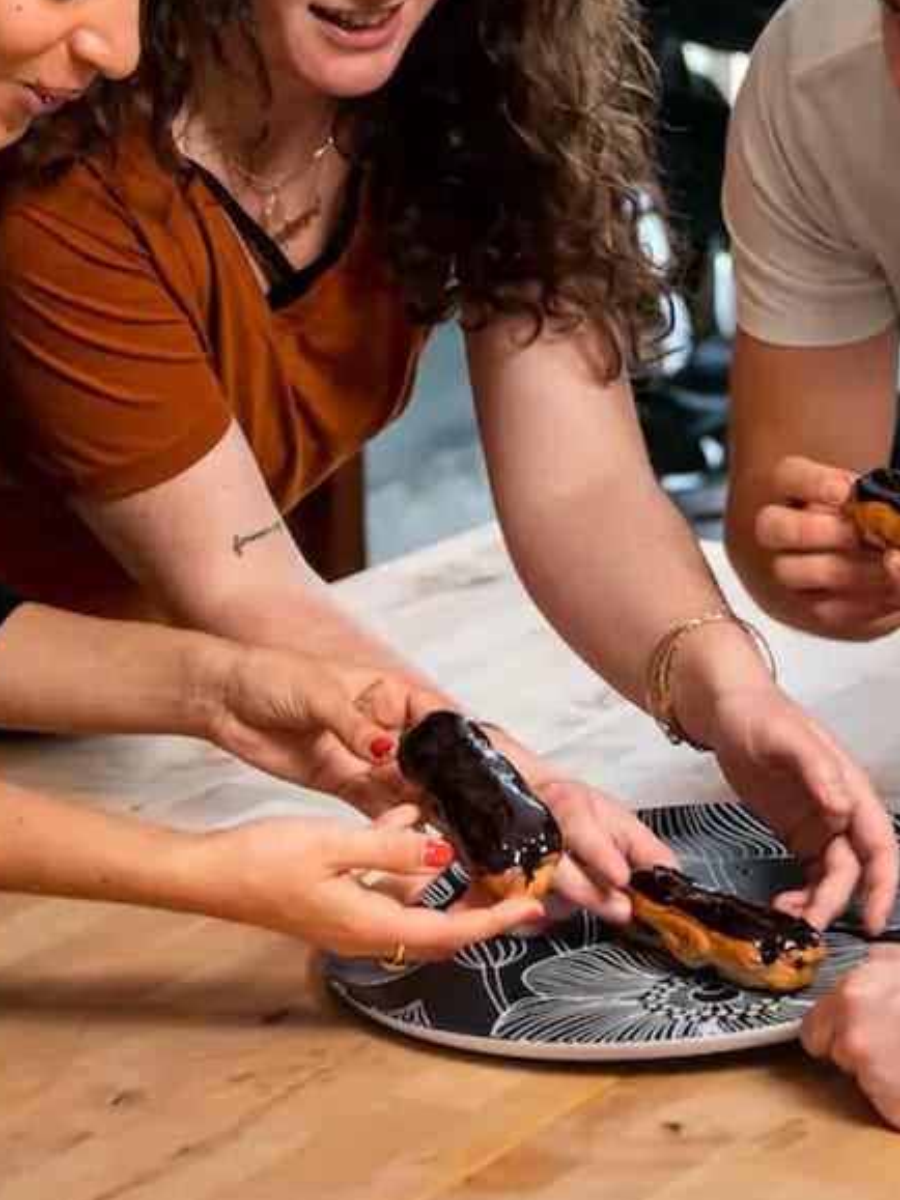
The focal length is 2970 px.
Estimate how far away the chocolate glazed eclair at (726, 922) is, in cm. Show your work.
Edge pixels: (628, 895), (820, 969)
Real size ≈ 11.5 cm
Size in the image = √((820 − 628)² + (969 − 895)²) = 206 px
Distance from the camera = focal length × real size ÷ size in the image = 2970 × 11.5 ÷ 206 = 165.8 cm
